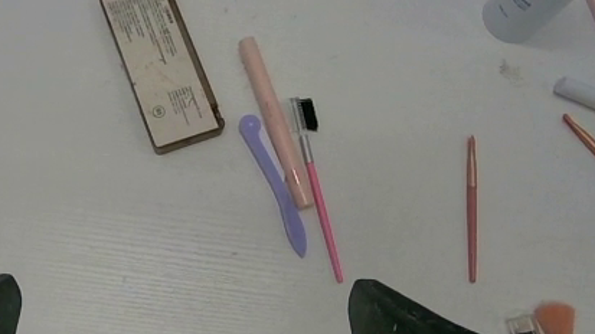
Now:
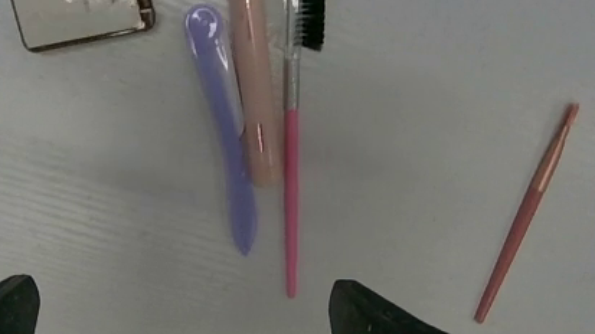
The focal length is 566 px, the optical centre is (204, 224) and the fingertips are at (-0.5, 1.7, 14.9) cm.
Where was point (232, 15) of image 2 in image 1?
[264, 117]
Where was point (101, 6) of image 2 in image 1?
[195, 120]
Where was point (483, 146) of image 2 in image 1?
[428, 167]
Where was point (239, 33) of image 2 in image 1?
[270, 124]
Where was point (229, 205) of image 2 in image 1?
[286, 227]
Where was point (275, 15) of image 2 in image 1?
[288, 115]
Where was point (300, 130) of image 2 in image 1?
[317, 174]
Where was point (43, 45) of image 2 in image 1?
[165, 144]
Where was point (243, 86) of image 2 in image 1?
[279, 153]
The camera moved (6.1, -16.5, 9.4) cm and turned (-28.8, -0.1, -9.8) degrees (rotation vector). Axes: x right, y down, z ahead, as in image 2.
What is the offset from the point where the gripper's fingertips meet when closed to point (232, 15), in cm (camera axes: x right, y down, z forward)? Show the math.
In image 1: (264, 117)
Lens distortion: small
Corrected for the turn = (264, 117) rotated by (28.8, 0.1, 9.8) degrees = (332, -224)
Shift in y = -224 - 15 = -239 px
Pixels from centre = -224 - 224 = -448 px
Depth = (focal length * move down - pixels from centre * move ahead) / shift = (566 * (-16.5) - (-448) * 9.4) / (-239) = (-9339 - (-4211.2)) / (-239) = -5127.8 / (-239) = 21.5 cm
Right of the camera = (x - centre x) * depth / focal length = (232 - 204) * 21.5 / 566 = 1.1 cm
Down from the camera = (y - centre y) * depth / focal length = (15 - 224) * 21.5 / 566 = -7.9 cm
Offset = (right, down, depth) - fingertips = (1.1, -7.9, 21.5) - (-0.5, 1.7, 14.9) = (1.6, -9.6, 6.6) cm
Would closing now pinch that exact spot? no
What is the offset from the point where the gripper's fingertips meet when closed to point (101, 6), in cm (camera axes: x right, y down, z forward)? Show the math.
In image 1: (195, 120)
Lens distortion: small
Corrected for the turn = (195, 120) rotated by (28.8, 0.1, 9.8) degrees = (246, -236)
Shift in y = -236 - 6 = -242 px
Pixels from centre = -236 - 224 = -460 px
Depth = (focal length * move down - pixels from centre * move ahead) / shift = (566 * (-16.5) - (-460) * 9.4) / (-242) = (-9339 - (-4324)) / (-242) = -5015 / (-242) = 20.7 cm
Right of the camera = (x - centre x) * depth / focal length = (101 - 204) * 20.7 / 566 = -3.8 cm
Down from the camera = (y - centre y) * depth / focal length = (6 - 224) * 20.7 / 566 = -8.0 cm
Offset = (right, down, depth) - fingertips = (-3.8, -8.0, 20.7) - (-0.5, 1.7, 14.9) = (-3.3, -9.7, 5.8) cm
Would closing now pinch that exact spot? no
